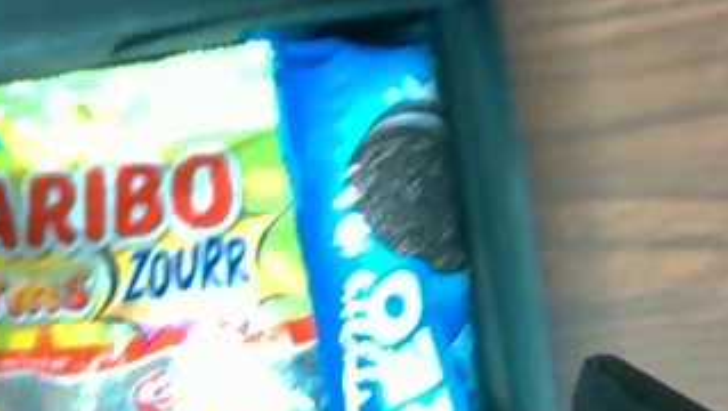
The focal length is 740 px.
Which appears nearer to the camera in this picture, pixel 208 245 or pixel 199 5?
pixel 199 5

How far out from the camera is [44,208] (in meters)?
0.211

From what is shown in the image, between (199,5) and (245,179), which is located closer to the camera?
(199,5)

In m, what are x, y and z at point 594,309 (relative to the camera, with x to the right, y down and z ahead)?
(0.066, 0.030, 0.232)

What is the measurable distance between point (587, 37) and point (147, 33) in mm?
130

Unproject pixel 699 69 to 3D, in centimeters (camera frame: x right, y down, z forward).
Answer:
(9.2, -3.8, 21.8)

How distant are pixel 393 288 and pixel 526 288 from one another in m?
0.044

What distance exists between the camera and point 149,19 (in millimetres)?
138

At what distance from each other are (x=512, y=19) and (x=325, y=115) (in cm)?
7.1

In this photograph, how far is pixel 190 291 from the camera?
212 mm

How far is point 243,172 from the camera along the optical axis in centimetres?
20.9

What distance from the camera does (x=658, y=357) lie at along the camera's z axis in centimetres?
23.5

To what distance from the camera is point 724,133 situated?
0.221 meters

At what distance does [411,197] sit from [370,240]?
0.014 m

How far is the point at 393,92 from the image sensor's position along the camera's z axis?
175mm

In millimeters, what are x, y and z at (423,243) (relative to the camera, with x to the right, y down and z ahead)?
(13, 9, 183)

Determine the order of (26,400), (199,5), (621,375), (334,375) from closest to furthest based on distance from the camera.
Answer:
(621,375) < (199,5) < (334,375) < (26,400)

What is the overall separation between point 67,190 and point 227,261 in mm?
52

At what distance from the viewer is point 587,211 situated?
0.226 metres

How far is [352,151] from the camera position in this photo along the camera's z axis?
177mm

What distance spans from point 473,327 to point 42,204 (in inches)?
5.01

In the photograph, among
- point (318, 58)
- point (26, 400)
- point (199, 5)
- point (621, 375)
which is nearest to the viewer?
point (621, 375)

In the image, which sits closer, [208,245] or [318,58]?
[318,58]
